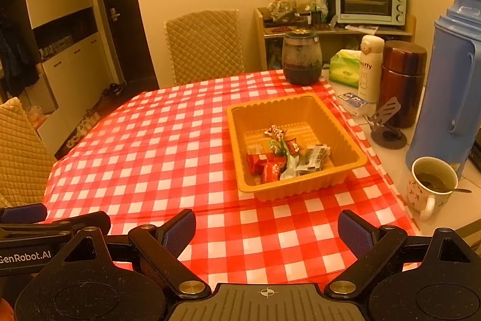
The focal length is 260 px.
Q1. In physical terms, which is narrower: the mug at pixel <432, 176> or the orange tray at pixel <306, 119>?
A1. the mug

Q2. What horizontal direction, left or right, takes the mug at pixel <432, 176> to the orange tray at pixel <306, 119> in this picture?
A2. left

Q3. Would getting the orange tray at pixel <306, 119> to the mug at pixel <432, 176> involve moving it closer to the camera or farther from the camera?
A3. closer

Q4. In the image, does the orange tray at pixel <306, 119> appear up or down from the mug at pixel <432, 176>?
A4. up

